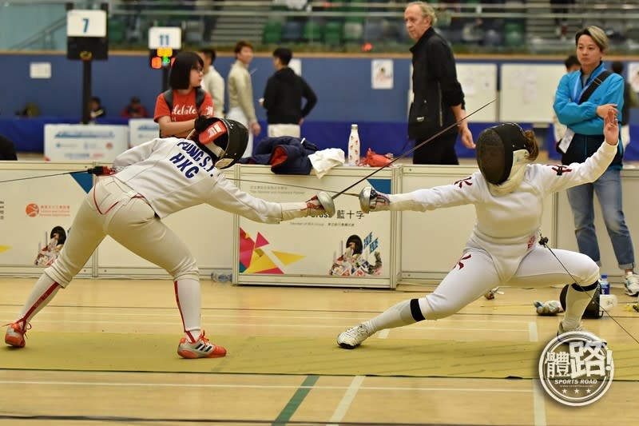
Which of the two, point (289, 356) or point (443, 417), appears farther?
point (289, 356)

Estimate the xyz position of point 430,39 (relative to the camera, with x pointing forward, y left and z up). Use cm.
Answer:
(1554, -86, 135)

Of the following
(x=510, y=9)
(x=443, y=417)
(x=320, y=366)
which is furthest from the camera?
(x=510, y=9)

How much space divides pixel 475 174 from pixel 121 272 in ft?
19.6

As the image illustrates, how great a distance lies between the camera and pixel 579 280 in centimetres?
1051

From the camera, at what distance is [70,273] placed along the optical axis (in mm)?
10735

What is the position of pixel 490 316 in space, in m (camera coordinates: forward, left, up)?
(13.15, -1.12, -0.68)

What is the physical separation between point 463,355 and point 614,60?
1201 inches

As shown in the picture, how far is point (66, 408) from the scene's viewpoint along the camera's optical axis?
831cm

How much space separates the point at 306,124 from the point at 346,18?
6.28 m

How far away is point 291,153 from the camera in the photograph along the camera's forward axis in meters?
14.9

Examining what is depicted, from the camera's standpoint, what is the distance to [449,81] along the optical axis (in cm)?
1538

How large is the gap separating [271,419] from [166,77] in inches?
965

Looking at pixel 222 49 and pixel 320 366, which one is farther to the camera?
pixel 222 49

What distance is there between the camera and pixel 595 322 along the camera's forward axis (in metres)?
12.6

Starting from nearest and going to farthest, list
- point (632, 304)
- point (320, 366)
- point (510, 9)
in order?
point (320, 366) < point (632, 304) < point (510, 9)

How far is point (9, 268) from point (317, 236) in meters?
2.52

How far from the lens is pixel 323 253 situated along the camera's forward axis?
1521cm

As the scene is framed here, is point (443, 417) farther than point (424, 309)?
No

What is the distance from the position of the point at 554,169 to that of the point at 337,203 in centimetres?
472

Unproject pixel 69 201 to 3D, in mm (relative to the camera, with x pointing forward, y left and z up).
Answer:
(15719, 1967, 88)

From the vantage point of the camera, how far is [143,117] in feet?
136

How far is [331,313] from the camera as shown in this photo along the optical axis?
43.1ft
